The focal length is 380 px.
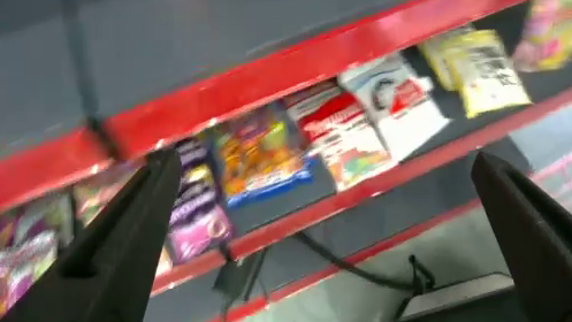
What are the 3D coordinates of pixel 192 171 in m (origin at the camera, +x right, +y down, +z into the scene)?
(-0.178, 0.023, 0.727)

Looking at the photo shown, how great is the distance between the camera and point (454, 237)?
1115 millimetres

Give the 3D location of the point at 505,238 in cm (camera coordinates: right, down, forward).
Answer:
(6.3, 2.2, 10.3)

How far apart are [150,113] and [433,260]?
101.1cm

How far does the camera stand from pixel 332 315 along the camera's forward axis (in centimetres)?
104.7

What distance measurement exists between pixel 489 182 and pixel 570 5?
2.523 feet

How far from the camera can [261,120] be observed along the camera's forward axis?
0.740m

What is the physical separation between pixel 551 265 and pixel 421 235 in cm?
112.0

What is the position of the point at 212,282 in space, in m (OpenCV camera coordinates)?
(-0.200, 0.334, 1.014)

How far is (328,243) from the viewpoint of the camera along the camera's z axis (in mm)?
1041

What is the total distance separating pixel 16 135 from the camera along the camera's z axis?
0.316 meters

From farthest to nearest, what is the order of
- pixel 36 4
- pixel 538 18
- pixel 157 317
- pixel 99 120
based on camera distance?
pixel 157 317
pixel 538 18
pixel 36 4
pixel 99 120

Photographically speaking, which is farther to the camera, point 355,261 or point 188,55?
point 355,261

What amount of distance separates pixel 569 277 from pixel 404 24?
1.040 ft

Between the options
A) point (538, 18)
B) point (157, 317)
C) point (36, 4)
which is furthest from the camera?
point (157, 317)

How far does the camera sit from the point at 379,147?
0.709 m

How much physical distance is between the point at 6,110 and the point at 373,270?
38.46 inches

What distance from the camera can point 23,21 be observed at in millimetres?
385

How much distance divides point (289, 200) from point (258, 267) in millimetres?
402

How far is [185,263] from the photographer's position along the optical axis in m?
0.672

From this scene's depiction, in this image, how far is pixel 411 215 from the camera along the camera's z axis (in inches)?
41.49

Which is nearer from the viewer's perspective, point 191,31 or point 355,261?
point 191,31

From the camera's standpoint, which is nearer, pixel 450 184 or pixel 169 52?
pixel 169 52
